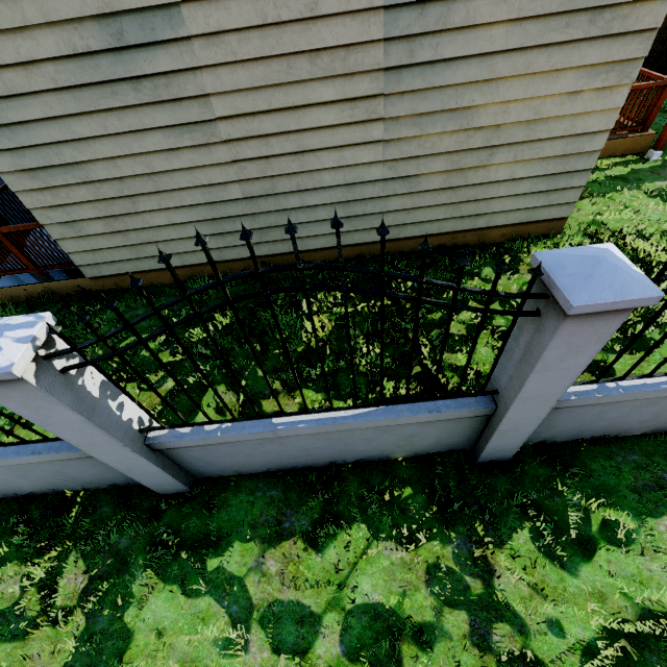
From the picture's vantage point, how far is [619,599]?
2.63 metres

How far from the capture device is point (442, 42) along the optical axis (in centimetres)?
360

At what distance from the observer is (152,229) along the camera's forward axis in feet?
16.6

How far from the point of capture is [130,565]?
10.3 feet

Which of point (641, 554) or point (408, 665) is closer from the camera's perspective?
point (408, 665)

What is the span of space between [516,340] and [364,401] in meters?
2.06

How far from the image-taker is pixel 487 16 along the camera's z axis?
3463 millimetres

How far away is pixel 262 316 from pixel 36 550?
11.5 ft

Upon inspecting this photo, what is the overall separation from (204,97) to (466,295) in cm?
421

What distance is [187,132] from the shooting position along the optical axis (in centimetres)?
411

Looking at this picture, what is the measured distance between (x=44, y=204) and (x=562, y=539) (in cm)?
724

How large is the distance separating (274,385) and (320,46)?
12.6 feet

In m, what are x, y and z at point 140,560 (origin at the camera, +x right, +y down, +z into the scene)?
(-1.83, 2.14, 3.15)

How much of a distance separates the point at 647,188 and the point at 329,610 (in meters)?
8.32

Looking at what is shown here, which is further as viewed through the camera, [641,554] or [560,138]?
[560,138]

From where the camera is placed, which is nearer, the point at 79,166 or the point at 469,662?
the point at 469,662

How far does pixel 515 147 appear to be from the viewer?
176 inches

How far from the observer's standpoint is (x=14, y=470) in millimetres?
3125

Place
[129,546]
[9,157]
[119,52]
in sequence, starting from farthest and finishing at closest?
[9,157], [119,52], [129,546]

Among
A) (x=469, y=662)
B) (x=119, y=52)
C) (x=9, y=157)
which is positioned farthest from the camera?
(x=9, y=157)

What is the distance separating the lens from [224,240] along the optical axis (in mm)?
5266

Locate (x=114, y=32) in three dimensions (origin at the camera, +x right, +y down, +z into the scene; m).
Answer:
(-2.23, -3.05, 3.39)

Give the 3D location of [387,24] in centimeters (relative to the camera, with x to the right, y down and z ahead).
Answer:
(56, -321, 347)
